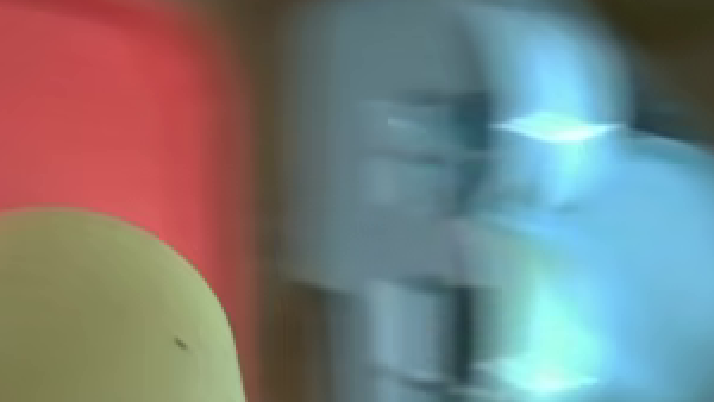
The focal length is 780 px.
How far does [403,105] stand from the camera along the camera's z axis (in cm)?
40.2

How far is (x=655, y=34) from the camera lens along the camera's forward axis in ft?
2.852

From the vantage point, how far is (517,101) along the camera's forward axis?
388mm

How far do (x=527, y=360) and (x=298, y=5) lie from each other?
0.754 feet

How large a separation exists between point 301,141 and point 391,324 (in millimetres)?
114

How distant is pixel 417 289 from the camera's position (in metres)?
0.388

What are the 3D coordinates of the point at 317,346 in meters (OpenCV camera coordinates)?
(-0.023, 0.082, 0.429)

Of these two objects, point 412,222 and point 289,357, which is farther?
point 289,357

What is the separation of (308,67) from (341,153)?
0.177ft

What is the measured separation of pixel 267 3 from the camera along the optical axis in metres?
0.431

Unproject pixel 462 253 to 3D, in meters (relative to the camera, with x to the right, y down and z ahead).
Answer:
(0.050, 0.026, 0.379)

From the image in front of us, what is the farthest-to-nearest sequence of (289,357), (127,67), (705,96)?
(705,96) > (289,357) > (127,67)

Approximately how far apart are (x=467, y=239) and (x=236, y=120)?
0.132 metres

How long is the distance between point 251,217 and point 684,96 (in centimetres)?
60.6

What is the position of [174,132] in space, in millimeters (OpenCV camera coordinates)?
(-84, -31, 351)

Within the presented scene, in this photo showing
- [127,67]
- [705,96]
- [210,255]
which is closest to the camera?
[127,67]

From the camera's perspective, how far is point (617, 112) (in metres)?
0.461

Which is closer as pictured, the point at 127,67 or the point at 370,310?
the point at 127,67

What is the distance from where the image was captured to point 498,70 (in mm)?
384

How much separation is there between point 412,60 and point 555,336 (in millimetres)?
157

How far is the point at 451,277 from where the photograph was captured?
1.247 ft

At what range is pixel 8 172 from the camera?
283 mm

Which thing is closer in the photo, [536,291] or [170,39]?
[170,39]
